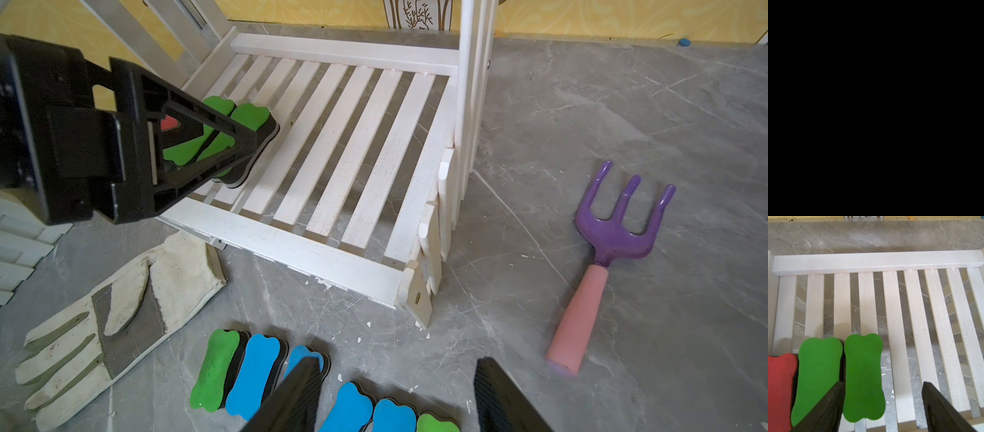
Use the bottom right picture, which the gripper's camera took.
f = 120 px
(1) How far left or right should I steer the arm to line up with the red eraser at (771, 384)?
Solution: 9.3 cm left.
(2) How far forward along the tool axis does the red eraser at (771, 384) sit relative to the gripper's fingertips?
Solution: 0.5 cm.
